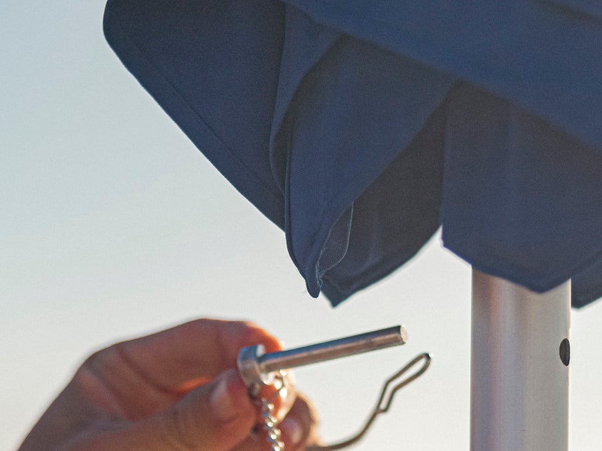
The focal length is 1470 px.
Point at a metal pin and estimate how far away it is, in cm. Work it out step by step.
Pixel: (311, 354)
Edge pixels: (239, 369), (405, 333)
Size in the image = sqrt((405 - 239)^2 + (369 - 333)^2) = 170 px
Actual size: about 7.0 cm
Distance from the camera = focal length * actual size / size in the image = 1470 * 7.0 / 170 = 60.5 cm
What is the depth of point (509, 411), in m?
0.523
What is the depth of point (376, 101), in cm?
50.6
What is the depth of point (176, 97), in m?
0.579
